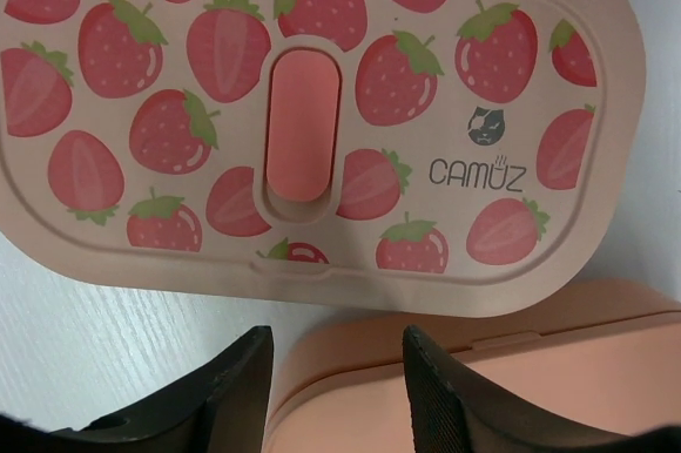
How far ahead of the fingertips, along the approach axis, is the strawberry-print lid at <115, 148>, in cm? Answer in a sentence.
Looking down the gripper's axis, the fingertips are behind the strawberry-print lid at <115, 148> by 2.6cm.
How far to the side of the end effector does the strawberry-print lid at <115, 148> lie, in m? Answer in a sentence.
Compared with the fingertips, the strawberry-print lid at <115, 148> sits off to the side by 0.061m left.
